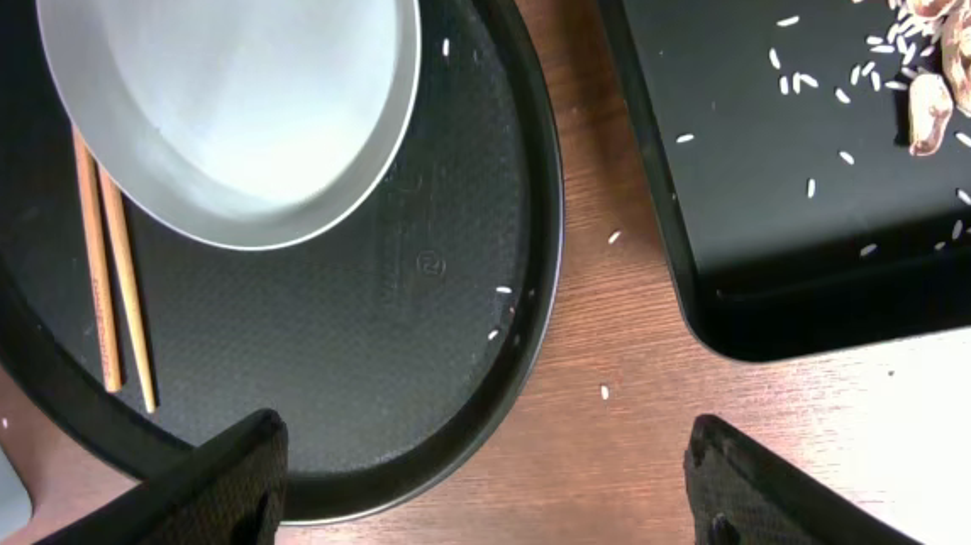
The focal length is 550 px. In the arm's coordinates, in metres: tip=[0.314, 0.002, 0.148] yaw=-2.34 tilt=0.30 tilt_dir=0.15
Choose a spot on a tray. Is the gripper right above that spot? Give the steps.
Tray: at (783, 293)
Going straight down, the gripper lands at: (565, 244)
Error right in the picture ≈ 0.087 m
Error up in the picture ≈ -0.018 m
Picture right, in the arm's axes = (cos(yaw), sin(yaw)) = (cos(-2.34), sin(-2.34)) = (-0.696, -0.718)
Picture up, in the arm's axes = (-sin(yaw), cos(yaw)) = (0.718, -0.696)
Move = error right × picture right + error up × picture up = 0.087 × (-0.696, -0.718) + (-0.018) × (0.718, -0.696) = (-0.073, -0.050) m
Target = tip + move = (0.314, 0.002) + (-0.073, -0.050) = (0.241, -0.048) m
Length of the move = √((-0.073)² + (-0.050)²) = 0.088 m
Lined up (within 0.02 m)? 0.088 ≥ 0.02, so no
